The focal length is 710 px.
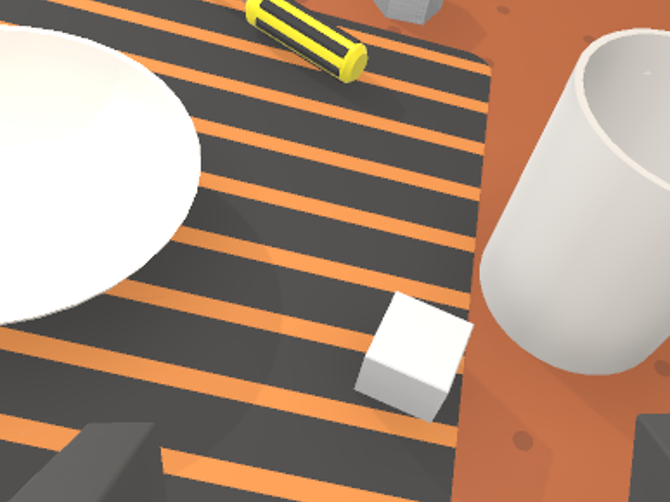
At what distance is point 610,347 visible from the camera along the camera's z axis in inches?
10.83

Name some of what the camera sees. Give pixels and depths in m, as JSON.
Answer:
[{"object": "screwdriver", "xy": [288, 23], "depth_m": 0.379}, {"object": "mug", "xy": [627, 232], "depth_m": 0.230}, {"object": "block", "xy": [414, 357], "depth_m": 0.255}, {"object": "bowl", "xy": [0, 173], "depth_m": 0.312}]

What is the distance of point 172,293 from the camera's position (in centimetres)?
29.1

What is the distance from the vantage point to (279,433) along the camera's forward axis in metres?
0.259

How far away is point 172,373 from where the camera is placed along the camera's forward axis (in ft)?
0.883

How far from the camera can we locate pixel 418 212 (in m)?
0.337

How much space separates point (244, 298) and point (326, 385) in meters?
0.051

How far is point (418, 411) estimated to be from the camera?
0.266 metres

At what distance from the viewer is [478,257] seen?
0.326 m

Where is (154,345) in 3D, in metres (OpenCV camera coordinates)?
(-0.069, 0.036, 0.276)

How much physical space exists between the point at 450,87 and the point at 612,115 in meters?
0.120

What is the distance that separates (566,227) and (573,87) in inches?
1.86

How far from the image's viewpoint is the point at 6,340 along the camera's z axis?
26.9cm

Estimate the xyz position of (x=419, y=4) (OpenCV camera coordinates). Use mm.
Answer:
(49, -140, 419)
